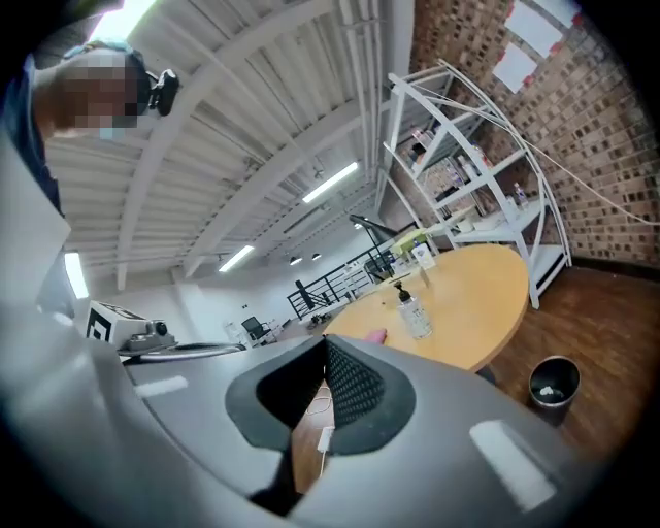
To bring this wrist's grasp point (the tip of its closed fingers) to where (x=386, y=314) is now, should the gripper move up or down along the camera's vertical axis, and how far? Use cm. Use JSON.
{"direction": "down", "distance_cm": 18.9}

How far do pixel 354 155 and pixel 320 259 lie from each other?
9.328 feet

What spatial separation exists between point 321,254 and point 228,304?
2913mm

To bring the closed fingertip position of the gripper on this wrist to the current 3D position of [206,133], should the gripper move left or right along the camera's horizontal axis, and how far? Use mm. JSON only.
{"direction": "left", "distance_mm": 1236}

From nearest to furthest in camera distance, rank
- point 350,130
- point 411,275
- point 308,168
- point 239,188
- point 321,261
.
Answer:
1. point 411,275
2. point 350,130
3. point 239,188
4. point 308,168
5. point 321,261

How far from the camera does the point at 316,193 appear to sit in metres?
2.575

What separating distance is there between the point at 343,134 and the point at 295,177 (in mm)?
1174

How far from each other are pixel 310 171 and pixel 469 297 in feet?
9.762

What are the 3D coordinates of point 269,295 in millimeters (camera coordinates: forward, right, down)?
(4766, -1871, 1197)

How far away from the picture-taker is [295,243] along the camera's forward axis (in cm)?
459.3

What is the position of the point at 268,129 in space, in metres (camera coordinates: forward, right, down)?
(1.489, -0.711, -1.549)

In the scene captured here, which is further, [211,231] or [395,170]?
[395,170]

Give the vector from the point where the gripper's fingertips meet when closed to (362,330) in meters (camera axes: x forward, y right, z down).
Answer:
(0.514, 0.154, 0.255)

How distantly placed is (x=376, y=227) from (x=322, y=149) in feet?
5.717

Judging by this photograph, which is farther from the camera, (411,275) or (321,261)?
(321,261)

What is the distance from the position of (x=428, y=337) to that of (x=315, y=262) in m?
4.276

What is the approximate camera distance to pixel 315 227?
4.429 meters

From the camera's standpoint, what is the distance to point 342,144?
233.4 cm

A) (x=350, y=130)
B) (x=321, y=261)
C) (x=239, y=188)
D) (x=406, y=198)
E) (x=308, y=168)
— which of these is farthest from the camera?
(x=321, y=261)

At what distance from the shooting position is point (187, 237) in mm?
2269

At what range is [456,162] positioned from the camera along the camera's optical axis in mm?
1259

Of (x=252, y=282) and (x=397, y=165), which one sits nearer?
(x=397, y=165)

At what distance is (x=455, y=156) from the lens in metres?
1.214

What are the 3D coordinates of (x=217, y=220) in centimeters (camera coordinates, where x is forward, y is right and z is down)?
(225.5, -185.5, -63.9)

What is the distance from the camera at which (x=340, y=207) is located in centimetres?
424.0

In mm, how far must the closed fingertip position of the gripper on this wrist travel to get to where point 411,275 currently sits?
642

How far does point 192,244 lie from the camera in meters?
2.533
